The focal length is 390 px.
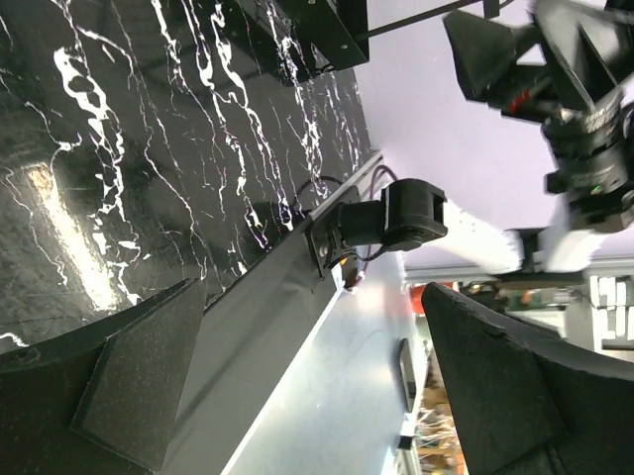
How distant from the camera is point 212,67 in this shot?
14.01 inches

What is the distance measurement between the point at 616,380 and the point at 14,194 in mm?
256

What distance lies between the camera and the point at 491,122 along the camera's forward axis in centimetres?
71.1

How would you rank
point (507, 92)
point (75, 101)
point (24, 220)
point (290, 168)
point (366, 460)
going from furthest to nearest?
1. point (366, 460)
2. point (290, 168)
3. point (507, 92)
4. point (75, 101)
5. point (24, 220)

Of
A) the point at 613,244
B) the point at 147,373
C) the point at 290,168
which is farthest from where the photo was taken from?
the point at 613,244

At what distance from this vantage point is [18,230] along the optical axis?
202 mm

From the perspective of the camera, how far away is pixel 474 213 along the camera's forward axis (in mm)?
799

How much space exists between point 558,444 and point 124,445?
92 mm

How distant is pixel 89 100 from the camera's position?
244mm

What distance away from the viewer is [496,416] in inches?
3.59

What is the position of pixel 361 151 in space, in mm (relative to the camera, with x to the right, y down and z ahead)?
(78, -164, 708)

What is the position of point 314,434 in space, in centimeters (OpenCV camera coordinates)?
(-0.5, 23.0, 45.4)

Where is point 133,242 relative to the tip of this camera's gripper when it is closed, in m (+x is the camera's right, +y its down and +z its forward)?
(-0.125, -0.018, 0.114)

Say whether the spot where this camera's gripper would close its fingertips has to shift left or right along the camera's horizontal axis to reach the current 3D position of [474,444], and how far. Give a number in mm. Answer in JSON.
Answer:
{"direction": "right", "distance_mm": 44}

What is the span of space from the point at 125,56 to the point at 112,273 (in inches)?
6.07

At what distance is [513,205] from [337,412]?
0.532 metres

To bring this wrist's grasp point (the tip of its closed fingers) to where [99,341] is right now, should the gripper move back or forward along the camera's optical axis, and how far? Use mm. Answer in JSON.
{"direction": "back", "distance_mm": 65}

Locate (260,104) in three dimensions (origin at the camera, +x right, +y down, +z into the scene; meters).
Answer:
(-0.064, -0.150, 0.422)

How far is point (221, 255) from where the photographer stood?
1.126 ft

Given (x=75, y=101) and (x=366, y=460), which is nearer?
(x=75, y=101)

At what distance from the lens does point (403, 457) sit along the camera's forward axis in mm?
738

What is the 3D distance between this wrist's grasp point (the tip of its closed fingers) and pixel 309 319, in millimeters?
329

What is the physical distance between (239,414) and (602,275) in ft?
2.474

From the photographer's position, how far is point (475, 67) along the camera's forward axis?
13.07 inches

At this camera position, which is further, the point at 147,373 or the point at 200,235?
the point at 200,235

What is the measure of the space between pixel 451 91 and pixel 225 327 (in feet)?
1.999

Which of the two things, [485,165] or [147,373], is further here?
[485,165]
